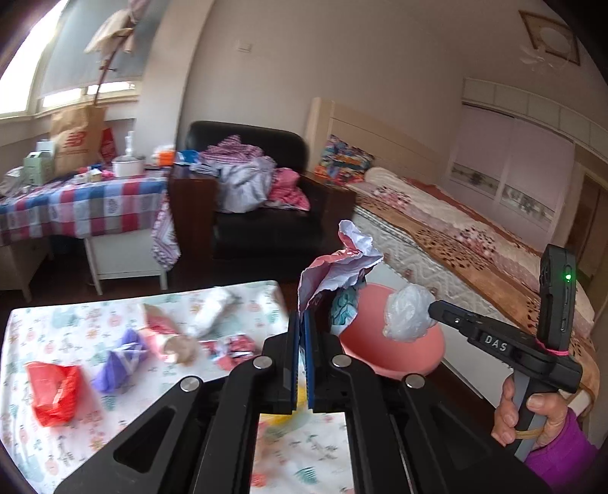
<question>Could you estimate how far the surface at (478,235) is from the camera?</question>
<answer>About 950 millimeters.</answer>
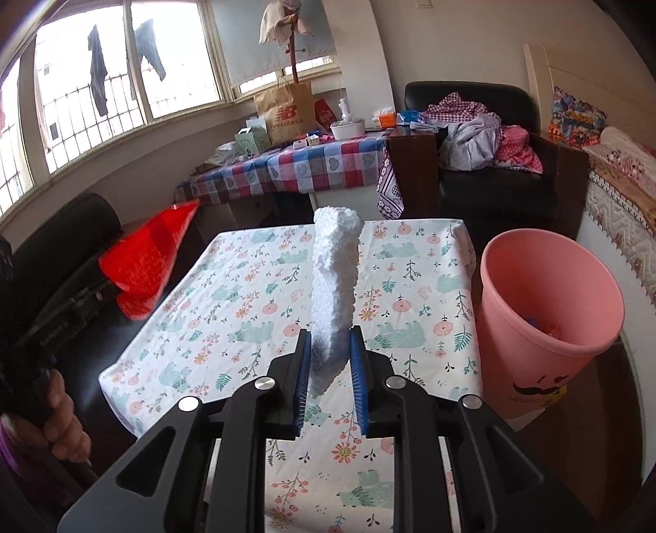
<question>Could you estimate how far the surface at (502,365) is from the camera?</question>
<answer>About 240 millimeters.</answer>
